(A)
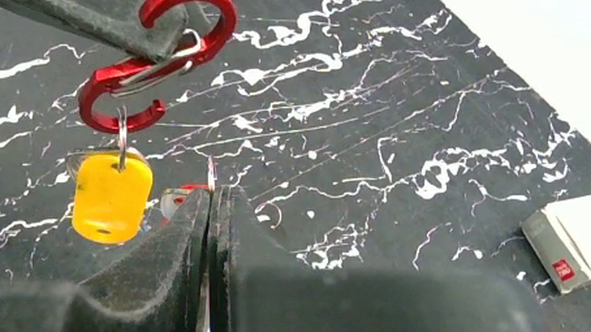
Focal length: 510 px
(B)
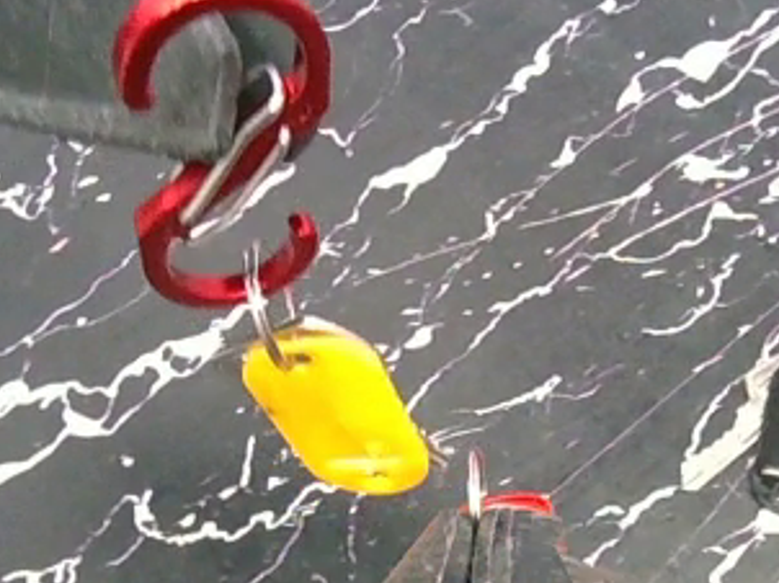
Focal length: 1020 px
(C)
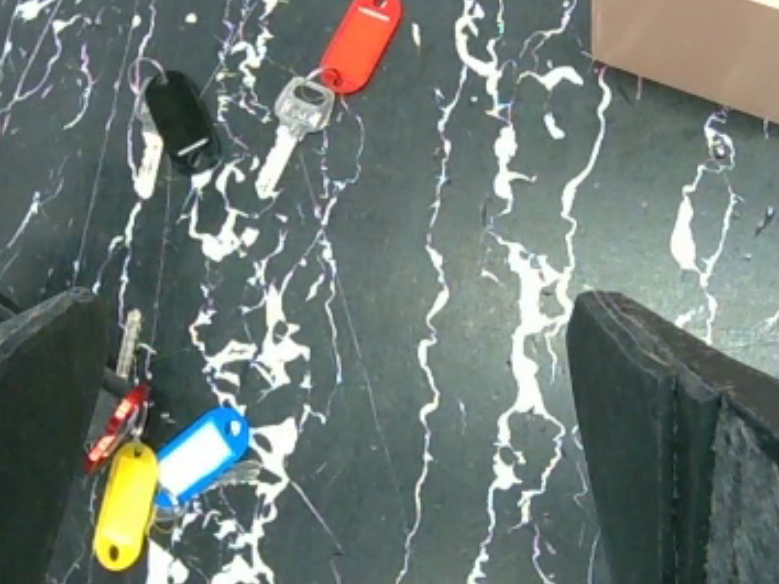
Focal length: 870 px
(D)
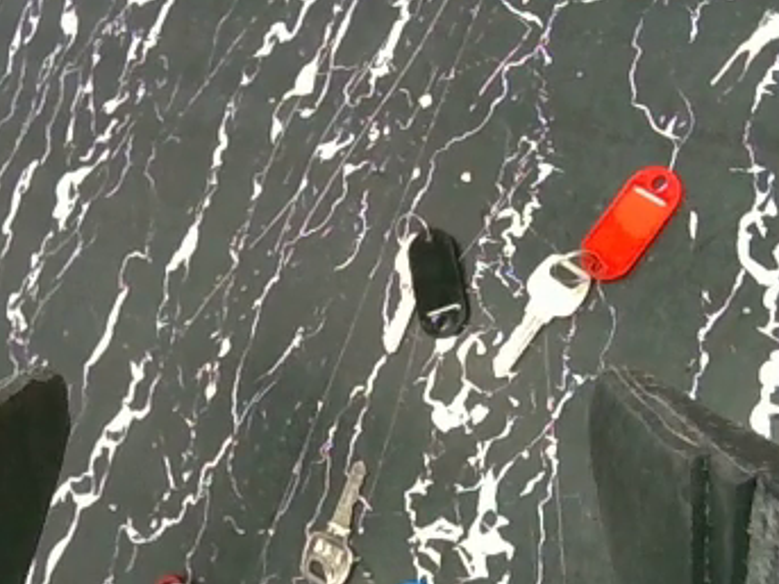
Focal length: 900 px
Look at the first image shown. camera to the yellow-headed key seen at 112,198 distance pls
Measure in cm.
14.9
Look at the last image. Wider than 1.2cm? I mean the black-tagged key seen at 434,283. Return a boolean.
True
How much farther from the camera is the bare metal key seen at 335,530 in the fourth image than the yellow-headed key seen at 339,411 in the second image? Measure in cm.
21.5
